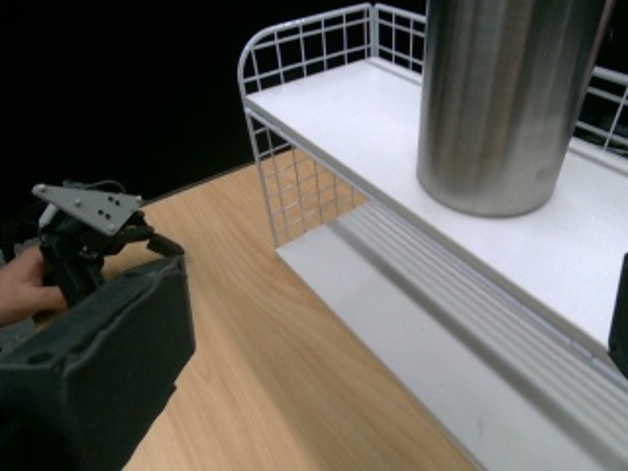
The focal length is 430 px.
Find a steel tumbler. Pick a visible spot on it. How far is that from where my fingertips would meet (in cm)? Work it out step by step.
Where the fingertips would meet: pixel (396, 260), depth ≈ 11.2 cm
Steel tumbler: pixel (509, 48), depth ≈ 18.9 cm
Ahead = object depth − fingertip depth = 18.9 − 11.2 = 7.7 cm
Right of the fingertips ≈ 5.7 cm
Down from the fingertips ≈ -9.0 cm
Straight-line distance = √(ahead² + right² + down²) = √(7.7² + 5.7² + (-9.0)²) = 13.1 cm
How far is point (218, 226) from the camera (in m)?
0.56
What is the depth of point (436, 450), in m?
0.34
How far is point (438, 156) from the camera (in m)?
0.24
